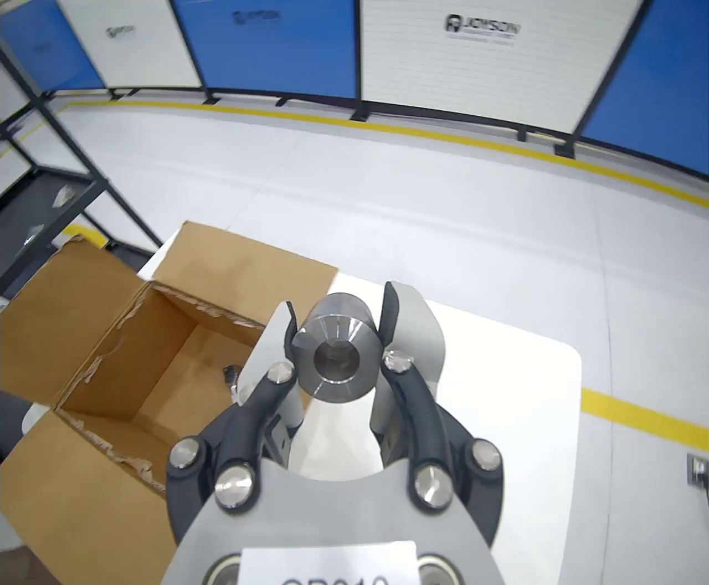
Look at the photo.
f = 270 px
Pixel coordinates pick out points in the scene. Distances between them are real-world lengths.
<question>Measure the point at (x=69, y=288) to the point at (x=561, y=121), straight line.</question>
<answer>245.3cm</answer>
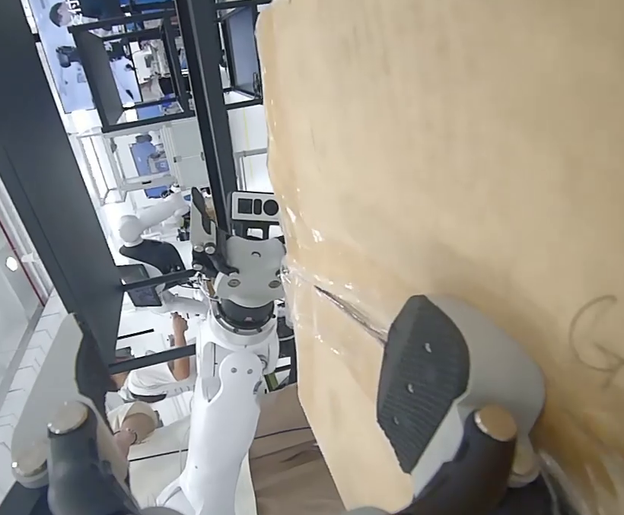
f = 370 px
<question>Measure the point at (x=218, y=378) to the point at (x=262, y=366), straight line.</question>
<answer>5.4cm</answer>
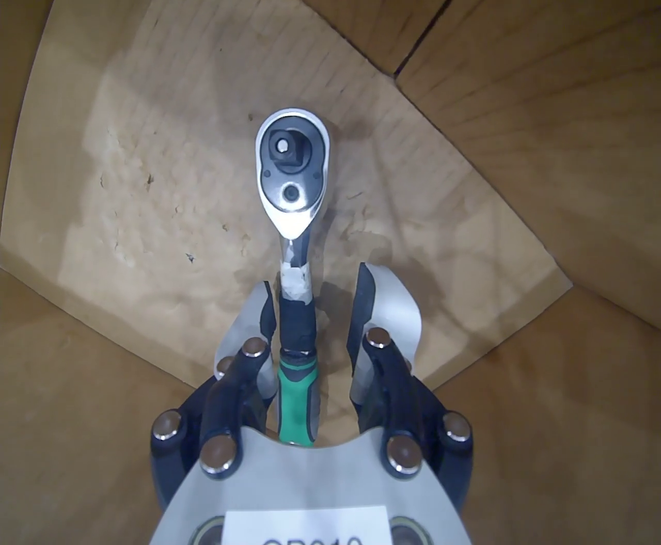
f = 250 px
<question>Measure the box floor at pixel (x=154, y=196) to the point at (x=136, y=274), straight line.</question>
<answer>5.8cm</answer>
